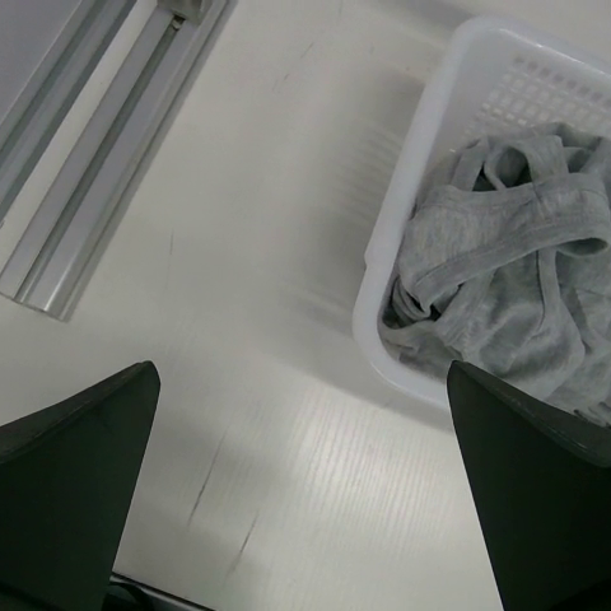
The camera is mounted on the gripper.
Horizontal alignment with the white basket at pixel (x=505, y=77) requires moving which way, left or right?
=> right
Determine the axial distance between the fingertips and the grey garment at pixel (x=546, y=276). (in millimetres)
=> 124
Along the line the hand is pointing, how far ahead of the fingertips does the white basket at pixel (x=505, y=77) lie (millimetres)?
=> 278
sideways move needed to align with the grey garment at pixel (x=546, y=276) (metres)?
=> right 0.144
